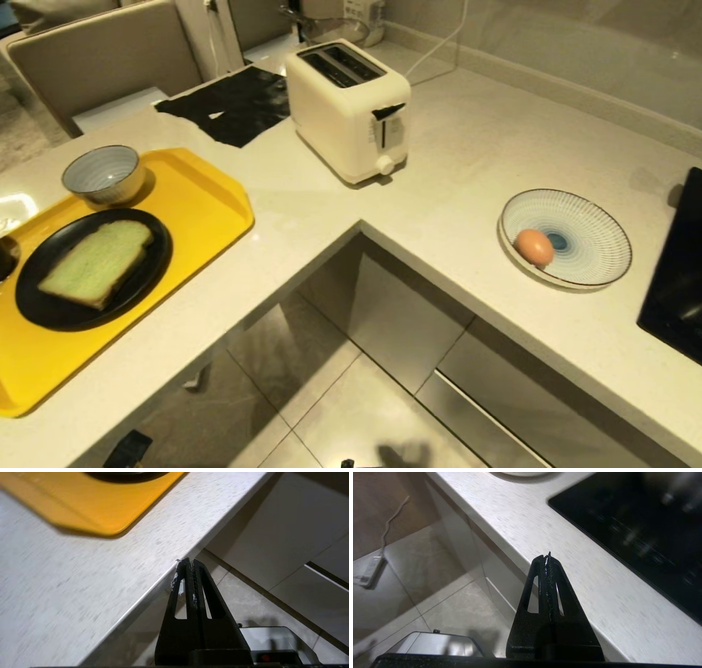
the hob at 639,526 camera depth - 28.1 centimeters
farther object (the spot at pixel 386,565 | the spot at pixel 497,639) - the spot at pixel 386,565
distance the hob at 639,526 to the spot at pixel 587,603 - 16.7 centimeters
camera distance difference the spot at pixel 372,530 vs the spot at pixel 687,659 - 103.5 centimeters
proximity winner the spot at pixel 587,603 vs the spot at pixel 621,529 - the spot at pixel 587,603
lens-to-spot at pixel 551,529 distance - 27.6 centimeters
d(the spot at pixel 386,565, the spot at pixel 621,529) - 138.5 centimeters
